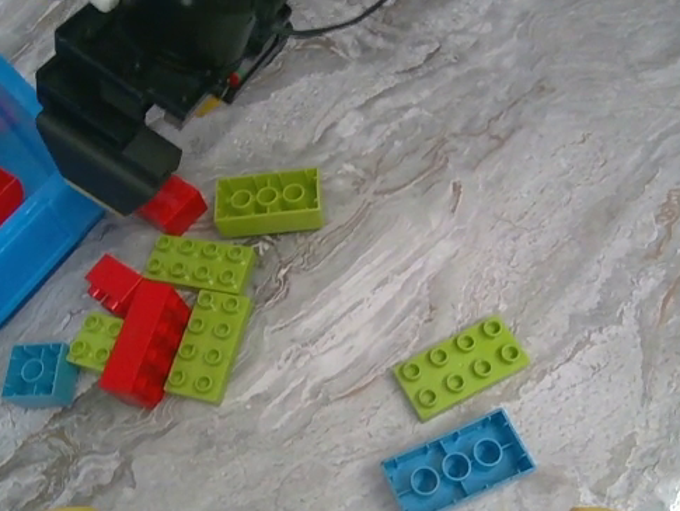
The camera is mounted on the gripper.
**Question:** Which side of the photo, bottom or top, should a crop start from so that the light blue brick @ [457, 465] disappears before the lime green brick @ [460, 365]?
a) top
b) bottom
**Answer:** b

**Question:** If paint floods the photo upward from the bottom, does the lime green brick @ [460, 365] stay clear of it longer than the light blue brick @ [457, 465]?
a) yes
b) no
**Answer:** a

